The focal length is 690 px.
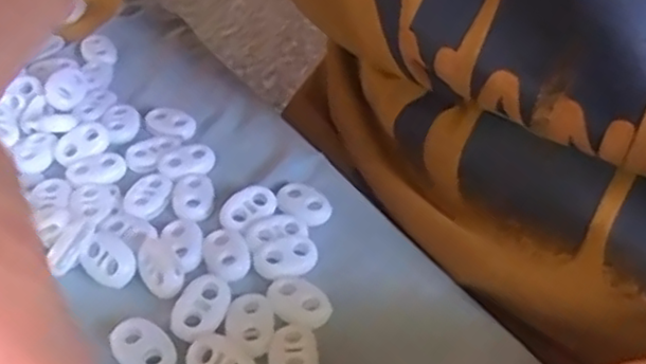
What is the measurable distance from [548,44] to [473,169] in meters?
0.06

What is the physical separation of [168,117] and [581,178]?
169mm

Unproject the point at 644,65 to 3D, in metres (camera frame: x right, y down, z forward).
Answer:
(0.082, -0.030, 0.172)

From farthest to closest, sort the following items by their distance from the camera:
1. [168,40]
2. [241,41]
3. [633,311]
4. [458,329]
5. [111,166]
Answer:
[241,41], [168,40], [111,166], [458,329], [633,311]

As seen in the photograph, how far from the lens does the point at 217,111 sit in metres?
0.30

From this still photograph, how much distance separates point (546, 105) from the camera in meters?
0.19

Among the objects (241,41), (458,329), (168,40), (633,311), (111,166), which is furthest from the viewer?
(241,41)

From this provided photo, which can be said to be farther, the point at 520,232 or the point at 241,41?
the point at 241,41

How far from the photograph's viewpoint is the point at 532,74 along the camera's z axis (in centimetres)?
18.9

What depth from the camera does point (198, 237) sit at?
0.24 meters

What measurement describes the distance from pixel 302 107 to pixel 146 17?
0.311 ft

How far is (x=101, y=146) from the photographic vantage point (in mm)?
281

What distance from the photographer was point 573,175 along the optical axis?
21.4 cm

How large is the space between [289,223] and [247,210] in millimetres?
17

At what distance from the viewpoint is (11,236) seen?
0.411 feet

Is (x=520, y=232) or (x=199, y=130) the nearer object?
(x=520, y=232)

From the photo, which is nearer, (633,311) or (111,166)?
(633,311)

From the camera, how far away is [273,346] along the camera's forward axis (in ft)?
0.70

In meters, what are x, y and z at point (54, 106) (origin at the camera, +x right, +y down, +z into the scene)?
(-0.114, -0.032, 0.297)

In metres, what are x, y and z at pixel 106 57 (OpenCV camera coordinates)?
(-0.103, -0.059, 0.331)

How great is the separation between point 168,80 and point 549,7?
0.19 metres

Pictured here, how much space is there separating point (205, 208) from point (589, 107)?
0.459 feet

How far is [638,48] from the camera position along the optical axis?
0.17 m
